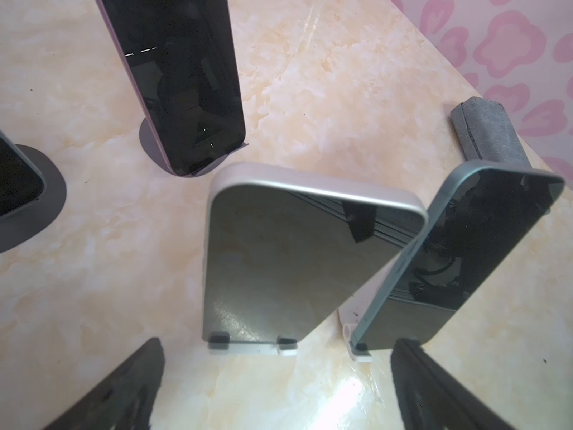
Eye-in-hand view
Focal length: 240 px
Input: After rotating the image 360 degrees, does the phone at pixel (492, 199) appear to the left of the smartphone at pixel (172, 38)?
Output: No.
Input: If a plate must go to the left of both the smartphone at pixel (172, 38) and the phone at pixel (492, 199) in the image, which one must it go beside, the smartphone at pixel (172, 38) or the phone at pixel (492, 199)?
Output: The smartphone.
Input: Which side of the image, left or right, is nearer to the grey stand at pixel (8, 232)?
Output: Left.
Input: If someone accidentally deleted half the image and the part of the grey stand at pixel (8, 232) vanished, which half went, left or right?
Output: Left.
